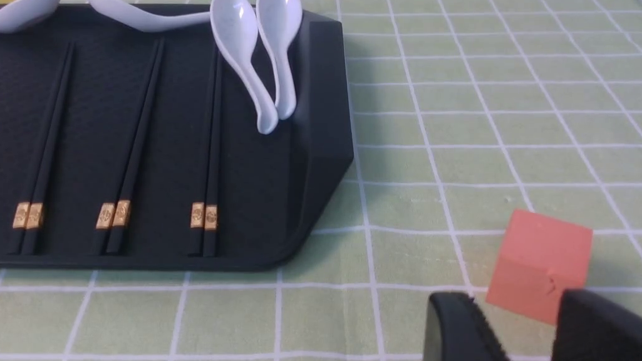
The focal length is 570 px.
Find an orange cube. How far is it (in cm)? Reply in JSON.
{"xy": [540, 262], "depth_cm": 26.7}
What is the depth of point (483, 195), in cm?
35.1
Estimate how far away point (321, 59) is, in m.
0.410
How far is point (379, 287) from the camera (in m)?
0.300
